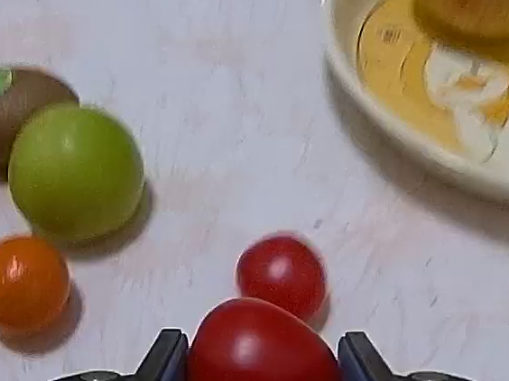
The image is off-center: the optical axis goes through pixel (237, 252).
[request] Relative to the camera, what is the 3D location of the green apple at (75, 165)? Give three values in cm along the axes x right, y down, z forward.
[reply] (-6.6, -0.8, 24.0)
